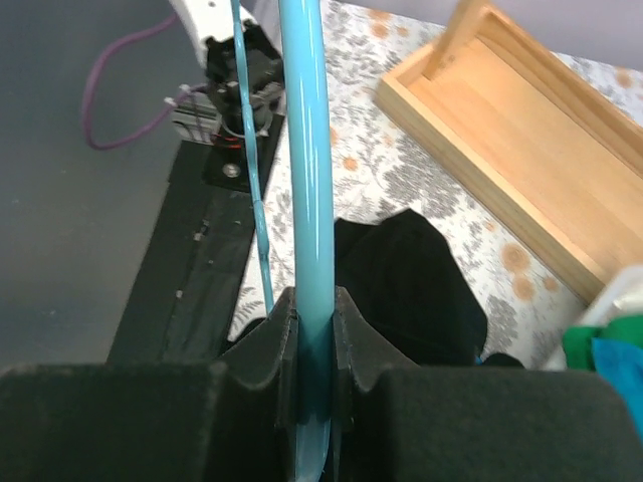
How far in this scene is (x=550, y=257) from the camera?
499 millimetres

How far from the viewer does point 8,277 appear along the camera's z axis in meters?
0.450

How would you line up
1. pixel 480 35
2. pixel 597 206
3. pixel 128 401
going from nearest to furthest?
pixel 128 401 < pixel 597 206 < pixel 480 35

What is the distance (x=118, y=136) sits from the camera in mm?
521

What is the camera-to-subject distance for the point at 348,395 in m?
0.064

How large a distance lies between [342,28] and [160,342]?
52.8 cm

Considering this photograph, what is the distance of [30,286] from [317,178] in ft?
1.581

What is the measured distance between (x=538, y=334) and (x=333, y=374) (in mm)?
466

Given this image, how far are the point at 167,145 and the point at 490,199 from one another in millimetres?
433

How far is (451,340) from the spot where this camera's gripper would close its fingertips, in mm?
250

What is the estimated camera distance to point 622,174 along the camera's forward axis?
1.872 ft

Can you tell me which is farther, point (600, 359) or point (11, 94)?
point (11, 94)

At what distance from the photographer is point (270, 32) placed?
59.7 cm

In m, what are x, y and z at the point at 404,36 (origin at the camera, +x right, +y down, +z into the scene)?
(0.131, -0.332, 0.623)

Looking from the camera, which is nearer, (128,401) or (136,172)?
(128,401)

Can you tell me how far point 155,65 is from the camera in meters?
0.562

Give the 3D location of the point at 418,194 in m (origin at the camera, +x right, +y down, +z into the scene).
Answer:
(0.131, -0.069, 0.534)

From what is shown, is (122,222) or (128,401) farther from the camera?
(122,222)

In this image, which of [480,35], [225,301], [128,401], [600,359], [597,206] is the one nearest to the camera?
[128,401]

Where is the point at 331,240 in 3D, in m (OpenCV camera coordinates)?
(0.003, -0.001, 0.113)

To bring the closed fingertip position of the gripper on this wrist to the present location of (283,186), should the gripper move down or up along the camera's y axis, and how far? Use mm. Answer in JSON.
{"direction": "up", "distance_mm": 97}

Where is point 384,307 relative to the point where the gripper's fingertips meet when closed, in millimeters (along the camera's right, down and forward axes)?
(63, 43, 244)

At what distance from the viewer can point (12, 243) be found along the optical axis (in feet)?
1.518

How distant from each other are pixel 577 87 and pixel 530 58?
7.9 centimetres

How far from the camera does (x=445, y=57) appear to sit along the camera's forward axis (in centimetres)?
55.9

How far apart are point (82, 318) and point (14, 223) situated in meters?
0.151

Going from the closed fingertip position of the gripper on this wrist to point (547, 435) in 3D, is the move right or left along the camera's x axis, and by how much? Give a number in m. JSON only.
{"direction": "right", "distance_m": 0.019}
